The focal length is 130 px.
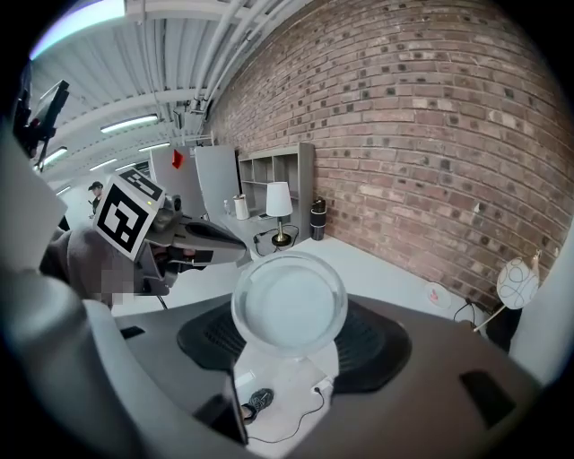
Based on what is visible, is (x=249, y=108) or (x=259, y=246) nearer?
(x=259, y=246)

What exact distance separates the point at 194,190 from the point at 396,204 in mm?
1827

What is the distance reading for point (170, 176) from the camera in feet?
3.376

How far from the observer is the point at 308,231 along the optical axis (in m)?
0.955

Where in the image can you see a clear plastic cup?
[290, 299]

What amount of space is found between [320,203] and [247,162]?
941mm

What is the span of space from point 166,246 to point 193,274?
1.879m

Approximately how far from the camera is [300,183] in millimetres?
769

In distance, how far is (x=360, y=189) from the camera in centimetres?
63.8

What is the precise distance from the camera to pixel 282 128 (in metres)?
0.883

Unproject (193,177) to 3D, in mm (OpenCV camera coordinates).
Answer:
(-1102, -598, 1292)

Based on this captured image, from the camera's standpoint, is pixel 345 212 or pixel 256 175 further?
pixel 256 175

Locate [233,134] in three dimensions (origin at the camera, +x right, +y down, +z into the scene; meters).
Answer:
(-0.773, -1.316, 1.539)

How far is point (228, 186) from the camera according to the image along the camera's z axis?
163.7cm

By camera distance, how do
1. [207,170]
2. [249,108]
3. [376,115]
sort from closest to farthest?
[376,115], [249,108], [207,170]

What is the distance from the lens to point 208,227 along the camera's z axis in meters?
0.186

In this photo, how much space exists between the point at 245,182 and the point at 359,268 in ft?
4.267

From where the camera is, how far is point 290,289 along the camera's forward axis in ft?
0.238
